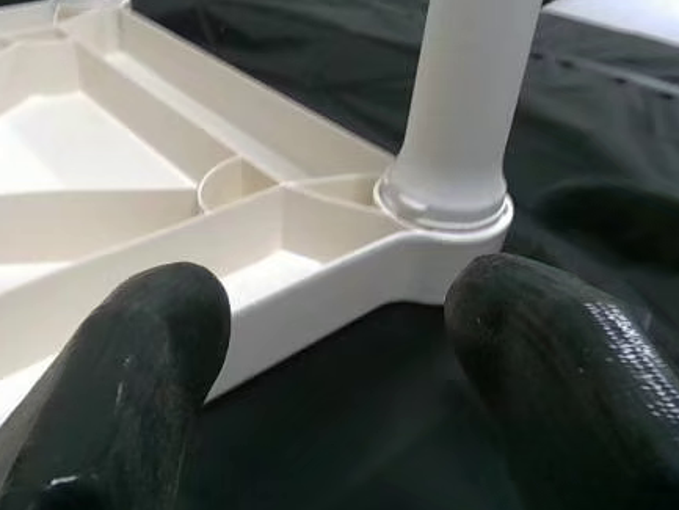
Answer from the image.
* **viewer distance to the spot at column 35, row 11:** 351 mm.
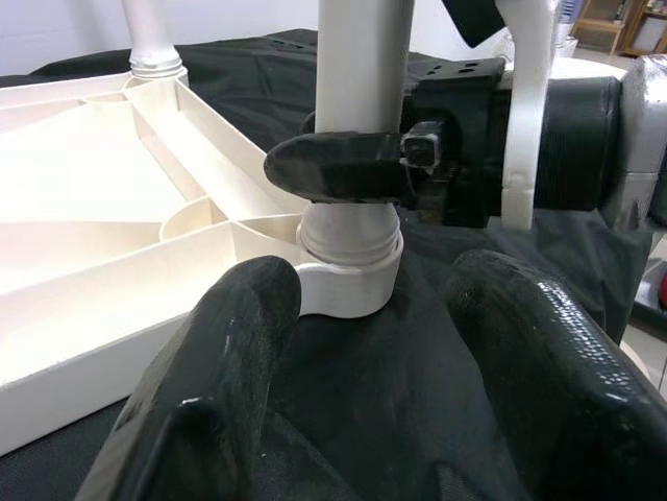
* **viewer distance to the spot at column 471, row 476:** 143 mm.
